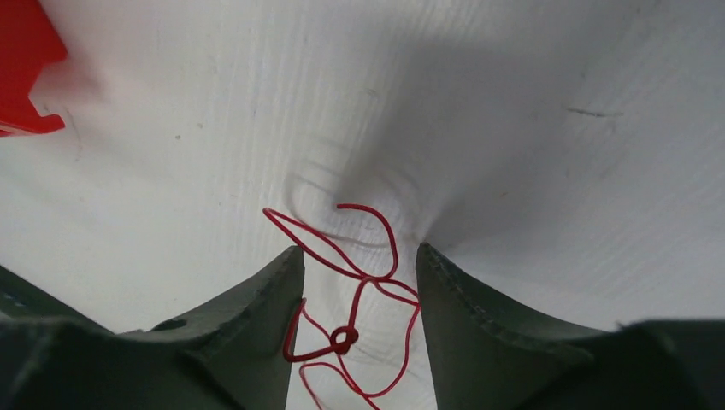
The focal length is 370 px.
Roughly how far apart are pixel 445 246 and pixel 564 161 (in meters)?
0.054

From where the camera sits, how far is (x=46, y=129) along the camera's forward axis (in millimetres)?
149

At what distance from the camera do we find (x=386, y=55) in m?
0.115

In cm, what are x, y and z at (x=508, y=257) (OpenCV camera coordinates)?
(5.5, 1.9, 13.8)

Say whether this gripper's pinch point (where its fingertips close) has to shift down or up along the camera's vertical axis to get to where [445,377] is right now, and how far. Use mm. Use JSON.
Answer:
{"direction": "down", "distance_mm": 27}

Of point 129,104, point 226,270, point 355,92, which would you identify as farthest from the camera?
point 226,270

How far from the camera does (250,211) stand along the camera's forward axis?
0.178 metres

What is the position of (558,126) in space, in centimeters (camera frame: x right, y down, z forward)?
(5.7, -2.4, 10.8)

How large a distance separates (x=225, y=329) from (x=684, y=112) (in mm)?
122

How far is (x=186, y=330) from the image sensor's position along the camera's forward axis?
67 mm

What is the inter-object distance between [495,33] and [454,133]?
1.24 inches

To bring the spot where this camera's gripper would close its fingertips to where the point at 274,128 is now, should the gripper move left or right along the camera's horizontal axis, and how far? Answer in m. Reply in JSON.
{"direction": "left", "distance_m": 0.034}

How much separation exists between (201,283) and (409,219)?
15.4cm

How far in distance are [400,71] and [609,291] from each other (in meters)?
0.106

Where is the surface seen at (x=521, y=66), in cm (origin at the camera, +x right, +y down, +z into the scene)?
(4.4, -4.0, 10.3)

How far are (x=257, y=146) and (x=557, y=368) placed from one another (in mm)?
136

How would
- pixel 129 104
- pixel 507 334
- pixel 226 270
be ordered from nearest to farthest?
pixel 507 334 → pixel 129 104 → pixel 226 270

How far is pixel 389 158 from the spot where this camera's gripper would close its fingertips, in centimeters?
4.0

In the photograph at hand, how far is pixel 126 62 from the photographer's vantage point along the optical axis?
0.156 meters

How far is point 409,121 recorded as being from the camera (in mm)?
124

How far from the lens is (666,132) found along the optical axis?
0.099 m

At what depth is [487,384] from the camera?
0.064 metres

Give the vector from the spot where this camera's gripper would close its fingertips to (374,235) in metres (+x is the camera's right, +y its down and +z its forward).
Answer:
(0.006, -0.006, 0.008)

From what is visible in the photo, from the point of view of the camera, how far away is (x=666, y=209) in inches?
4.30

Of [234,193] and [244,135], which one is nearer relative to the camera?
[244,135]

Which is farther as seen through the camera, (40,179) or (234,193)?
(40,179)
